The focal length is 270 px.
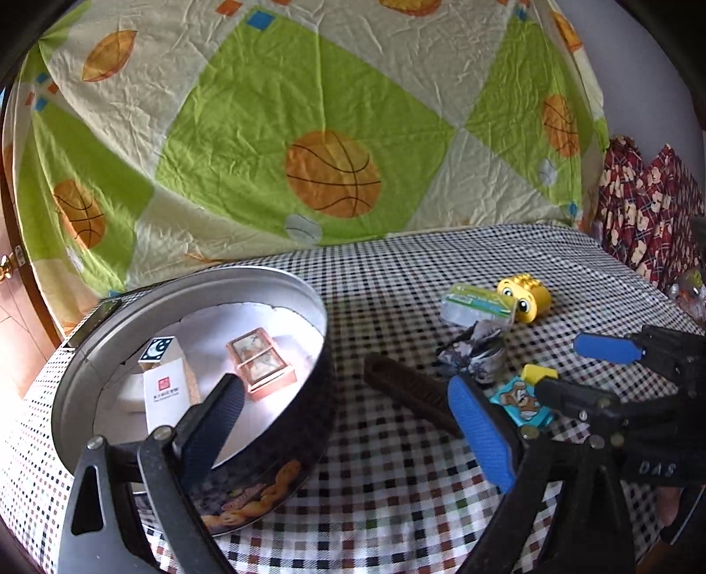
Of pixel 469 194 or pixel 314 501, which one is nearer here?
pixel 314 501

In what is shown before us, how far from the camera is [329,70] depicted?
0.304m

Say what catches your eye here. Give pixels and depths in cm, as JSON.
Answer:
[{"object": "copper-framed box", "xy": [260, 364], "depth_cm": 21.2}, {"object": "dark brown comb", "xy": [411, 398], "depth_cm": 18.1}, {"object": "worktop", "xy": [397, 486], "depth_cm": 13.4}, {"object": "small white carton", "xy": [166, 395], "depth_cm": 16.1}]

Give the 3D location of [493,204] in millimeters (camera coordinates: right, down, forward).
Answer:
(308, -202, 471)

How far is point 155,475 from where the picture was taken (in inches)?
1.91

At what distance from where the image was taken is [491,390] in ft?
0.610

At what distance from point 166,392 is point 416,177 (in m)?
0.472

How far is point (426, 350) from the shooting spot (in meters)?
0.238

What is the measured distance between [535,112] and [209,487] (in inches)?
28.75

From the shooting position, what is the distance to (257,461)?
107 millimetres

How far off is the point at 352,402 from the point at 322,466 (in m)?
0.059

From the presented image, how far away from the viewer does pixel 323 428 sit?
0.159 m

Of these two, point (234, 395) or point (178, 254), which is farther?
point (178, 254)

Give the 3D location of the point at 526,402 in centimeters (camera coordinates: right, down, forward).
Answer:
(11.8, 6.6, 13.7)

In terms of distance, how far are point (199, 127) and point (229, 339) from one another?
33.9 centimetres

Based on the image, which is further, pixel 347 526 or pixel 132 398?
pixel 132 398

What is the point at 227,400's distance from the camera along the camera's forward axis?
0.313 ft

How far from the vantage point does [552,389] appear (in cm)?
11.2
